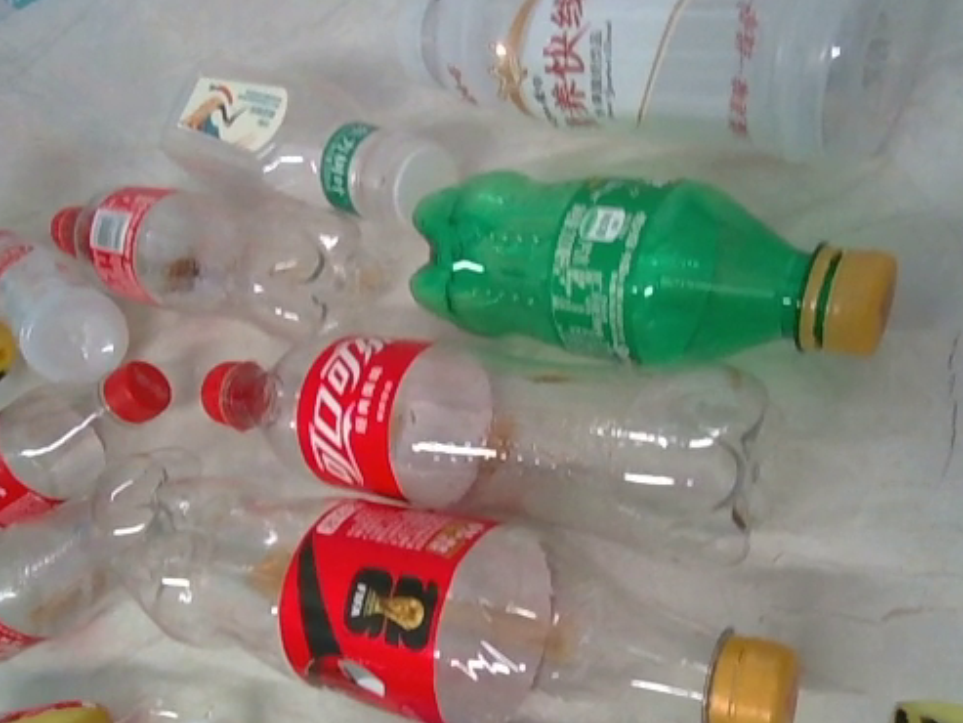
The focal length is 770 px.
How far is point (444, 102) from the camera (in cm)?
37.3
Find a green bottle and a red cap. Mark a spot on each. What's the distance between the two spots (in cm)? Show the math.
Green bottle: at (624, 268), depth ≈ 23.0 cm
Red cap: at (137, 385), depth ≈ 38.7 cm
Offset across the image ≈ 21.9 cm
Depth offset = 38.7 − 23.0 = 15.7 cm
Total distance = √(offset across the image² + depth offset²) = √(21.9² + 15.7²) = 26.9 cm
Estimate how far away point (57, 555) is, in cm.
37.0
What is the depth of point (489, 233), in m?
0.267
